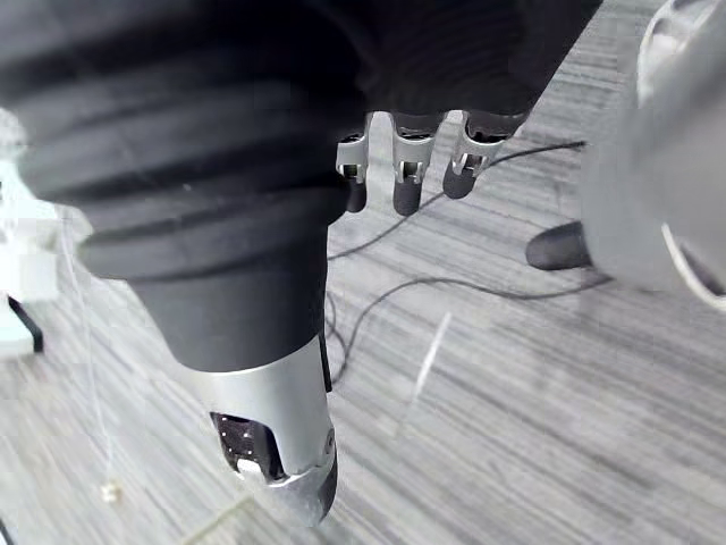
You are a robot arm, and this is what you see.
does the camera sit more than 20 cm from the spot at x=516, y=65 No.
Compute the depth of the spot at x=701, y=61 in camera coordinates. 12.3 cm.
depth of the spot at x=361, y=327 77.1 cm.
